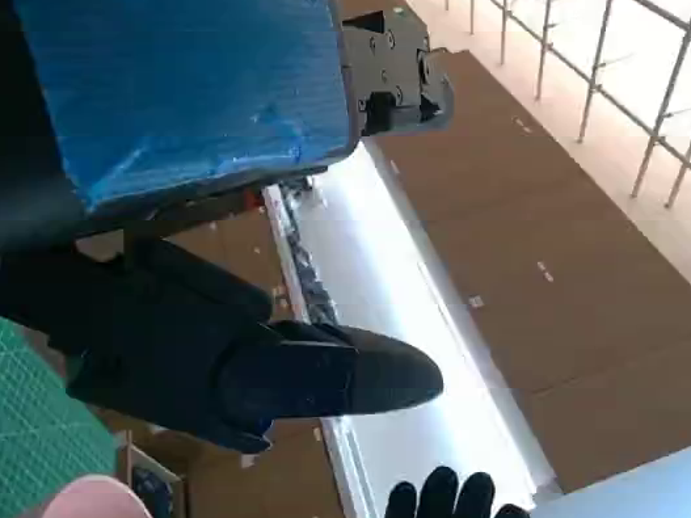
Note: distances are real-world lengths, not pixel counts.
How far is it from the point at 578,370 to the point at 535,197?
859 mm

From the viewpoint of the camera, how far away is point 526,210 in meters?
2.28

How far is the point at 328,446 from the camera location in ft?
5.84

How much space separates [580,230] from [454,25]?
2583 mm

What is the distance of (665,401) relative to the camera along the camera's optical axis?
1637mm

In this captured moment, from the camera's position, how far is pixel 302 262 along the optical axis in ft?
8.81

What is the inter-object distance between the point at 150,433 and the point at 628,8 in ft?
10.16

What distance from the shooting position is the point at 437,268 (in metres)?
2.30

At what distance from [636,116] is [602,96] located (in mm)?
301

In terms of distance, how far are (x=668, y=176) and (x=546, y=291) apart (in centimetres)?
121.3

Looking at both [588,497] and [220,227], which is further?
[220,227]

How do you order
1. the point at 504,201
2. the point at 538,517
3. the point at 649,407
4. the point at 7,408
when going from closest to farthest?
the point at 7,408, the point at 538,517, the point at 649,407, the point at 504,201

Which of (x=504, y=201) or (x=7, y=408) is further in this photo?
(x=504, y=201)

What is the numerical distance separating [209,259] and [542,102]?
2271 millimetres

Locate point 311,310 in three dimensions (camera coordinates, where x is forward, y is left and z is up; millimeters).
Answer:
(2502, 163, -249)

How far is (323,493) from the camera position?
5.529 ft

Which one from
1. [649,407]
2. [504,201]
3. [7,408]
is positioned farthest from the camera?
[504,201]

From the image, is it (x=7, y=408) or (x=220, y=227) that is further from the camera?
(x=220, y=227)

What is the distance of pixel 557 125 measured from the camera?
3.08m

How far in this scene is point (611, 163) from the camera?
9.359 ft

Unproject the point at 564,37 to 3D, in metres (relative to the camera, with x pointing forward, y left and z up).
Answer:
(3.172, -1.373, 1.389)

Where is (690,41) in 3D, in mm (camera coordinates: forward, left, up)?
(2365, -1630, 1029)

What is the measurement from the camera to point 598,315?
188.3cm
